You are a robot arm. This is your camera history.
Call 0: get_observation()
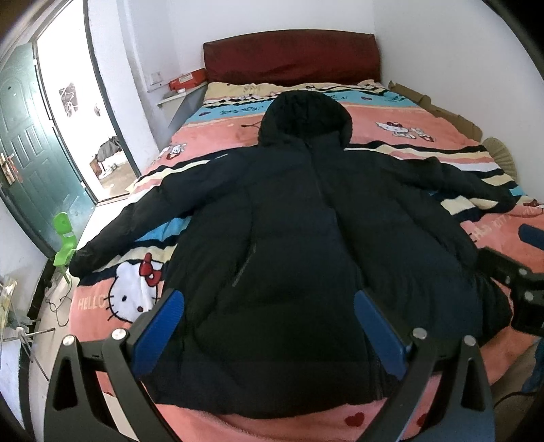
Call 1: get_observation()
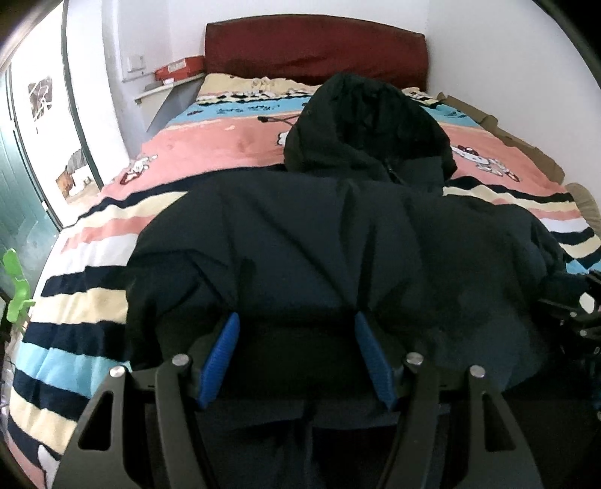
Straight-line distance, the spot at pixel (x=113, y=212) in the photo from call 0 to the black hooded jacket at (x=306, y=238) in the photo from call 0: 1791 millimetres.
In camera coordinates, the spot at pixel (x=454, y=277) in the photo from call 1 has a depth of 109 millimetres.
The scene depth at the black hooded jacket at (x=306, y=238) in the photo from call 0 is 288 millimetres.
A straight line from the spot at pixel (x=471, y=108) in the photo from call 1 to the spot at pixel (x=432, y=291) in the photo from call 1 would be 1411 millimetres long.
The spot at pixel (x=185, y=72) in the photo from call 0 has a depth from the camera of 1356 millimetres.
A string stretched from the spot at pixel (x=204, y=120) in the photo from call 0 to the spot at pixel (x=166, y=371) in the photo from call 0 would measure 1186 millimetres.
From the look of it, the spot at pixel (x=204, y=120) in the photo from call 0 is 1032 millimetres from the camera.
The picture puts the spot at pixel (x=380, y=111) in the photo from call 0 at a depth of 895 millimetres.
